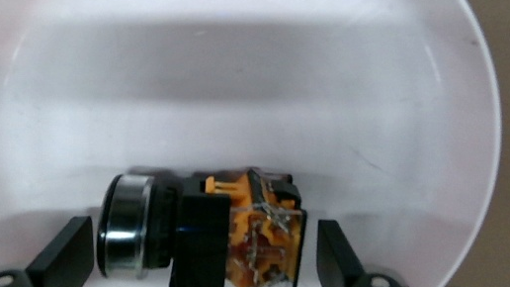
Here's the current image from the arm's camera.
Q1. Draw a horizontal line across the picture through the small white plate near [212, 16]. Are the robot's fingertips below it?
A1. yes

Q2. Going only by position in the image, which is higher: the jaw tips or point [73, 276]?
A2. the jaw tips

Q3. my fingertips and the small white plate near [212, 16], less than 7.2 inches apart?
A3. yes

